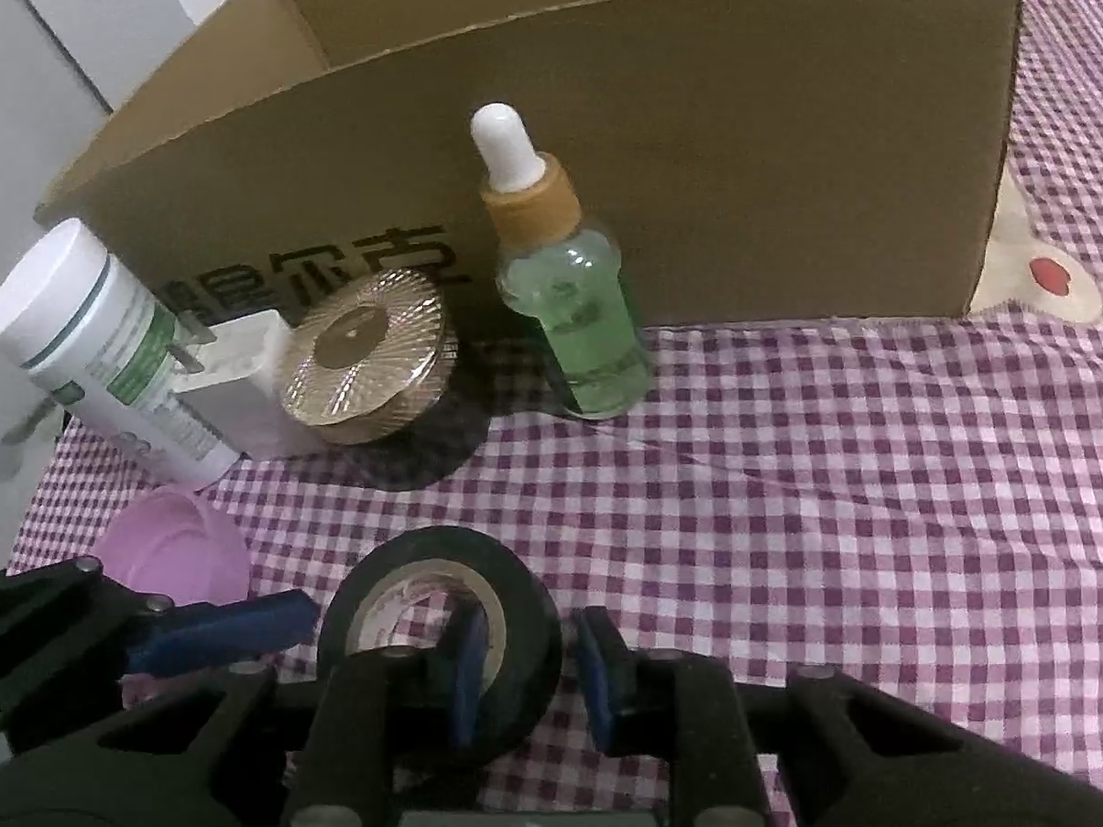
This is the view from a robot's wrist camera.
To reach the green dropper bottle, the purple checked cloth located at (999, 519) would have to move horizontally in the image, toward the left.
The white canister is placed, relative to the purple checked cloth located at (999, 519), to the left in this shot.
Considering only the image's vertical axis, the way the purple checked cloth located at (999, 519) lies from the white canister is down.
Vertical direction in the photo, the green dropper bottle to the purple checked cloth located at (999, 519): down.
